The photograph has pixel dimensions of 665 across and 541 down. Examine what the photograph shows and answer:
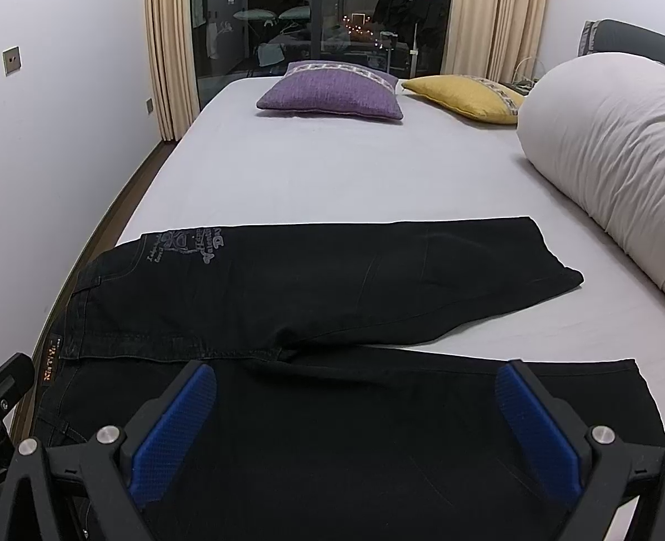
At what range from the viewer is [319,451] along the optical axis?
0.276 m

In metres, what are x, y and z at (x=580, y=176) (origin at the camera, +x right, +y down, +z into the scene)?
(0.477, -0.181, 0.521)

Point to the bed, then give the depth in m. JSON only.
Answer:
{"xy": [326, 178], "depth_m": 0.606}

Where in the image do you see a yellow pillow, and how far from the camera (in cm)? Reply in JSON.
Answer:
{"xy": [465, 99], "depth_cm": 87.8}

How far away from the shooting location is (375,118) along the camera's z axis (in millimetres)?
844

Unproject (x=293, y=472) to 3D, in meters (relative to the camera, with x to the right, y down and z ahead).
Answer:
(-0.036, 0.175, 0.261)

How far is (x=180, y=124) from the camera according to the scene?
226.2cm

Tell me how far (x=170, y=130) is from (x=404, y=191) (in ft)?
7.802

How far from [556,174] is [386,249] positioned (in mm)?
457

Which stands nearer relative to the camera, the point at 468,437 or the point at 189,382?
the point at 189,382

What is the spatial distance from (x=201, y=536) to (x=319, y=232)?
0.405 meters

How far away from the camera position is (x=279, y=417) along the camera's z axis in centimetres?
29.8

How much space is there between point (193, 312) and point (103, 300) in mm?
127

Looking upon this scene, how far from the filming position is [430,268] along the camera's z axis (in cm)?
43.7

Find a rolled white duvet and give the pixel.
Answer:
(648, 167)

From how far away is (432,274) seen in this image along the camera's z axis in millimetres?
430

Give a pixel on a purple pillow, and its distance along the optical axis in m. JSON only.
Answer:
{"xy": [331, 97], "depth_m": 0.835}

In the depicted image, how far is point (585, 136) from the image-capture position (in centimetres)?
47.9

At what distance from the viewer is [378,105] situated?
0.826m

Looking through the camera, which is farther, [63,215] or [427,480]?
[63,215]

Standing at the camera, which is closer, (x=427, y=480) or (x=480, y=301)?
(x=427, y=480)
